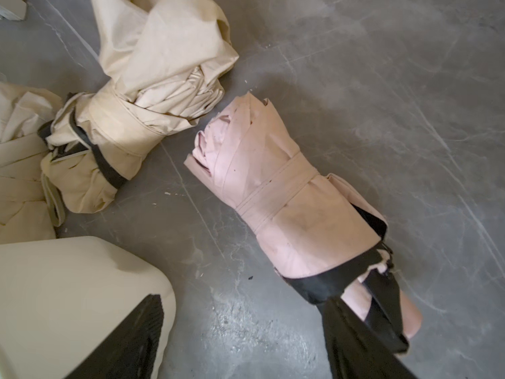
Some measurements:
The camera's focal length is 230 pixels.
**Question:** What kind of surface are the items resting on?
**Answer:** They are resting on a smooth grey surface marked with scratches and scuffs.

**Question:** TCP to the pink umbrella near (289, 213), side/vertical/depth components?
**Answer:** right 3 centimeters, up 0 centimeters, forward 6 centimeters

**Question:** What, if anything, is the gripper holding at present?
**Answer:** The gripper does not appear to be holding anything, as the space between its dark fingers is empty.

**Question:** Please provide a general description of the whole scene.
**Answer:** A pale pink folded bundle with black trim, resembling a rolled umbrella, lies on a scratched grey surface. Similar beige bundles are at the upper left, and part of a smooth, rounded white object is at the lower left. Two dark gripper fingers are visible along the bottom edge.

